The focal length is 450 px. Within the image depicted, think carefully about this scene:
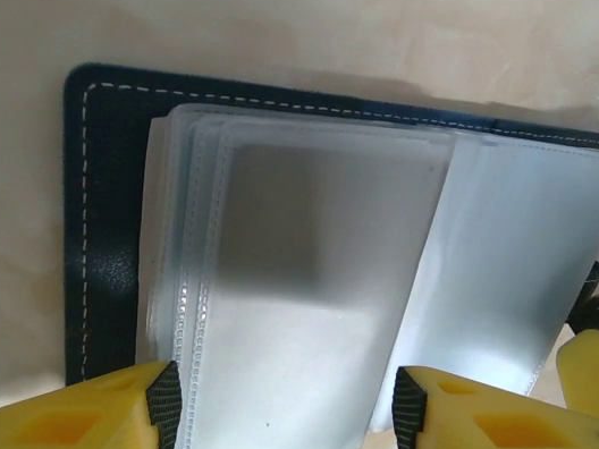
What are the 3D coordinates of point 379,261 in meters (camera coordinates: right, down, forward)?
(0.019, 0.009, 0.107)

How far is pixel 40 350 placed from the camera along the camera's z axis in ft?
0.296

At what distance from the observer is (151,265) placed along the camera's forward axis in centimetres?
8.7

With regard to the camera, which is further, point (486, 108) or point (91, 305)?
point (486, 108)

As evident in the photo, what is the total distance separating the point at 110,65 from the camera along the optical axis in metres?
0.076

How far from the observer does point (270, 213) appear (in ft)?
0.294

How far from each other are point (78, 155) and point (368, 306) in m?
0.073

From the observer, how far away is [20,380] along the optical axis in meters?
0.091

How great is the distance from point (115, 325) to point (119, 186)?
0.103ft

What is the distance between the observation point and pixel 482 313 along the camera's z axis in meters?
0.136

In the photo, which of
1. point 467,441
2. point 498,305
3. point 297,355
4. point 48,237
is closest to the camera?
point 467,441

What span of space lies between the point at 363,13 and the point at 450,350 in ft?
0.329

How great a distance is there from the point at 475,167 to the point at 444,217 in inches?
0.58

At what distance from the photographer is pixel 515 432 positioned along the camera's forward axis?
72mm

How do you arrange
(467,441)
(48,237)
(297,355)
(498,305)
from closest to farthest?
1. (467,441)
2. (48,237)
3. (297,355)
4. (498,305)

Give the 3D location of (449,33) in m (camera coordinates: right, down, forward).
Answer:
(0.036, -0.045, 0.106)

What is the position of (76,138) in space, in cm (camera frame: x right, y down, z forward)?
(-4.0, -1.5, 7.8)

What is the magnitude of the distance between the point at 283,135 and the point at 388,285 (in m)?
0.049

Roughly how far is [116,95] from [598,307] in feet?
0.506

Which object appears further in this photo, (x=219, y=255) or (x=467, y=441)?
(x=219, y=255)

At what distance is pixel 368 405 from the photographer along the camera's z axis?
13.0cm

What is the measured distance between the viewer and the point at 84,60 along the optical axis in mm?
74
